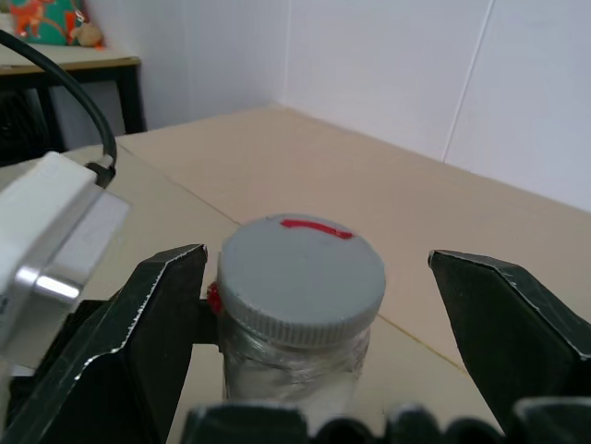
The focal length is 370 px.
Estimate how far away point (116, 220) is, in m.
0.103
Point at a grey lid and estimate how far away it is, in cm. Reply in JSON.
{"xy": [302, 286], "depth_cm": 8.1}
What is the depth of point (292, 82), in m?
0.796
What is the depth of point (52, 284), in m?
0.086
